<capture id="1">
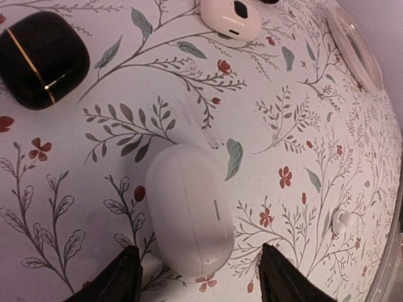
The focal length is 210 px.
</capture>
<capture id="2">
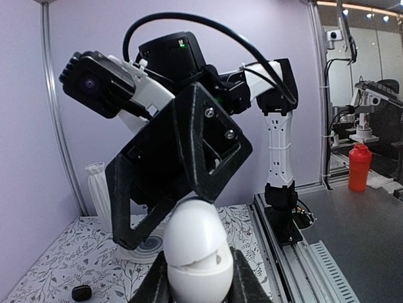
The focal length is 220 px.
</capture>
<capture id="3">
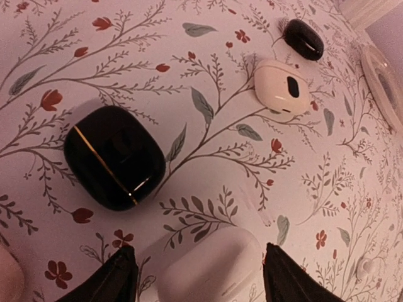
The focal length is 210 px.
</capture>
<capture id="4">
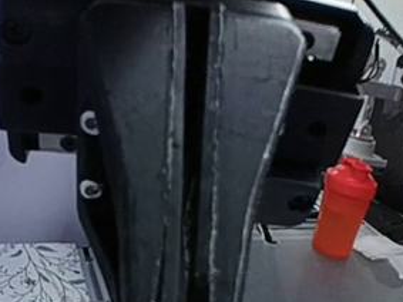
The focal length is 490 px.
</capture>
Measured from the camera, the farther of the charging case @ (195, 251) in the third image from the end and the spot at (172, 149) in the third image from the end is the spot at (172, 149) in the third image from the end.
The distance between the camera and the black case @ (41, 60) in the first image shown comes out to 0.071 meters.
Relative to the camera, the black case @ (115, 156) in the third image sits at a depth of 0.097 meters.
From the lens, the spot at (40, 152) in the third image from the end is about 0.659 meters away.
